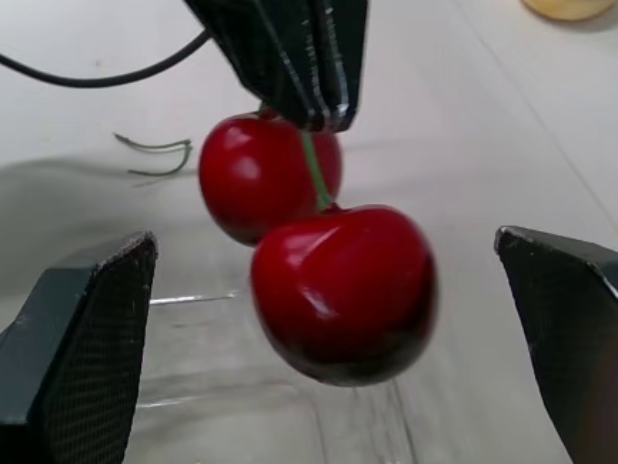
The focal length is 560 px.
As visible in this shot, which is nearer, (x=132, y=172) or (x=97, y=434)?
(x=97, y=434)

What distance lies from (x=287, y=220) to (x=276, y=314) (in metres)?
0.032

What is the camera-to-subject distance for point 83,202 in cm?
32.0

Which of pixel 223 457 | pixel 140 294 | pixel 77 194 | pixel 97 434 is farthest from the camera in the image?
pixel 77 194

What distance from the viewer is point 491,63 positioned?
406mm

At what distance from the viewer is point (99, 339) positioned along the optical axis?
0.072 metres

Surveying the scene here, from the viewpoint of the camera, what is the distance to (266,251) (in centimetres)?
8.7

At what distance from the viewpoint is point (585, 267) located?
77mm

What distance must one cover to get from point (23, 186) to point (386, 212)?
299 millimetres

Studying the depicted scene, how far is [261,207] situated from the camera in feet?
0.363

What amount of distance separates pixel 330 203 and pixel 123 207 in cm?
23.9

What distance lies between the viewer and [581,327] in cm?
7.9

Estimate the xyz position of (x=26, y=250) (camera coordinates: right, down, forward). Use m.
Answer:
(-0.156, 0.010, 0.301)

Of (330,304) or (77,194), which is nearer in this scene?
(330,304)

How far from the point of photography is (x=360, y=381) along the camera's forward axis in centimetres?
8.7

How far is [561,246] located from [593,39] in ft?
1.352

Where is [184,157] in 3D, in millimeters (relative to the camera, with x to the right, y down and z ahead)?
(-77, -46, 341)

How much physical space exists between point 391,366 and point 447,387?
0.201m

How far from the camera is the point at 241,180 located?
0.360 feet

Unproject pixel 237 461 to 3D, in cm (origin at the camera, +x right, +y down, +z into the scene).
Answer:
(-3.2, 10.1, 25.0)

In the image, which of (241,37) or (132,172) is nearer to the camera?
(241,37)

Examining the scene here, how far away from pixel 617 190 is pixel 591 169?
2.0 cm

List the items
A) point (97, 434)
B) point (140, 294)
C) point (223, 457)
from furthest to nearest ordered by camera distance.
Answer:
point (223, 457) > point (140, 294) > point (97, 434)
